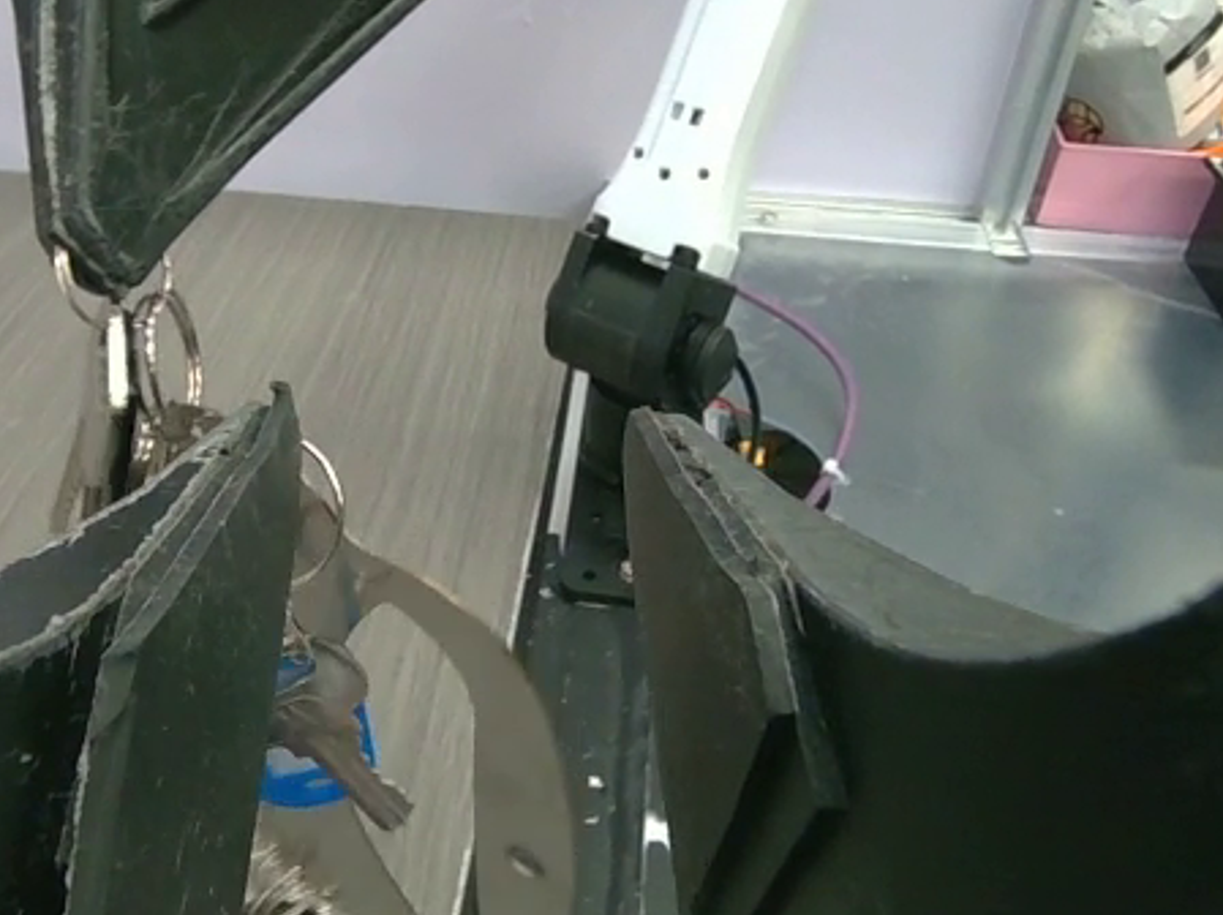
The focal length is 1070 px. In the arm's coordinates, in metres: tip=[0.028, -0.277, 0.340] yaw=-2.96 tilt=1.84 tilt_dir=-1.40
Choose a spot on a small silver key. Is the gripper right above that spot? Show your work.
Small silver key: at (104, 423)
Going straight down, the gripper lands: below the picture
Offset right in the picture ≈ -0.046 m
Offset up in the picture ≈ -0.008 m (measured in the arm's xy plane; from this camera angle, the point appears above the landing spot)
Picture right, in the arm's axes = (cos(yaw), sin(yaw)) = (cos(-2.96), sin(-2.96)) = (-0.984, -0.181)
Picture up, in the arm's axes = (-sin(yaw), cos(yaw)) = (0.181, -0.984)
Move = offset right × picture right + offset up × picture up = -0.046 × (-0.984, -0.181) + (-0.008) × (0.181, -0.984) = (0.044, 0.016) m
Goal = tip + move = (0.028, -0.277) + (0.044, 0.016) = (0.072, -0.261) m
Length of the move = √(0.044² + 0.016²) = 0.047 m
Lined up (within 0.02 m)? 0.047 ≥ 0.02, so no
